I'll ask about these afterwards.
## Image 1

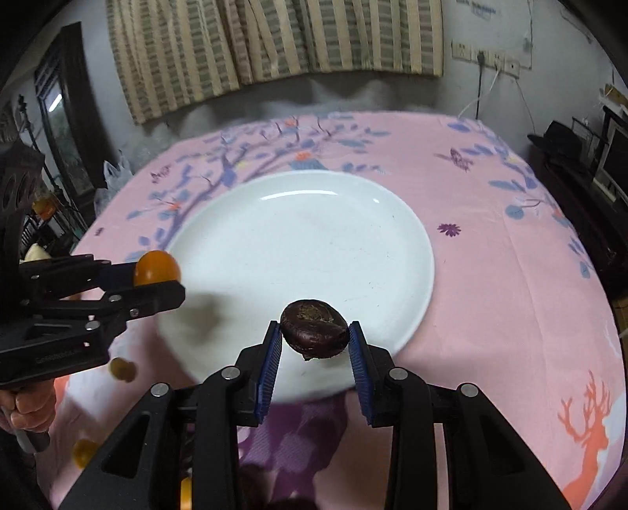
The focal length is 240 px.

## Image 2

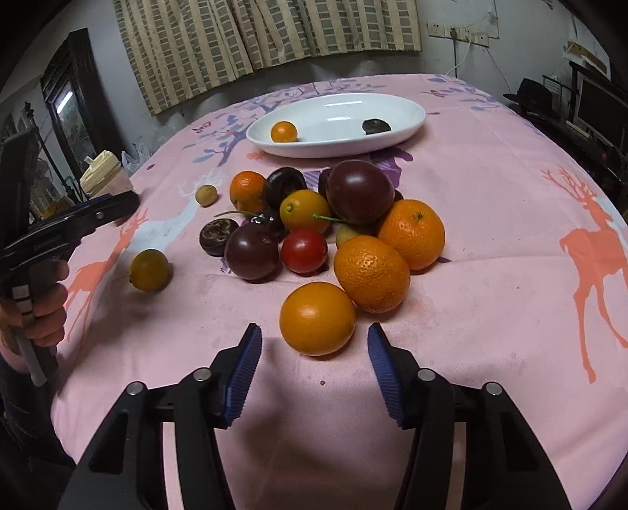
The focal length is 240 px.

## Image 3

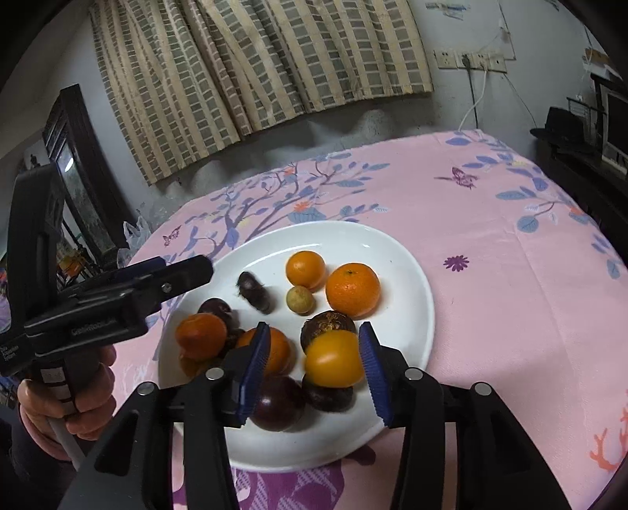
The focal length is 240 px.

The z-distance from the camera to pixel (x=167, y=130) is 869mm.
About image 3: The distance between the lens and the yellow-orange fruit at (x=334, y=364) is 129mm.
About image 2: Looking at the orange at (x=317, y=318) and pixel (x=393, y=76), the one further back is pixel (x=393, y=76).
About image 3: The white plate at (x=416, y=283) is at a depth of 176mm.
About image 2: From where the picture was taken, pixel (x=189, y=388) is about 65mm away.
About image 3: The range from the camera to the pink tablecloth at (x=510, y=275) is 167mm.
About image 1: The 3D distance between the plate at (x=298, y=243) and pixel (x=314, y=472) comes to 205mm.
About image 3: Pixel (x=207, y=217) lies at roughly 481mm from the camera.
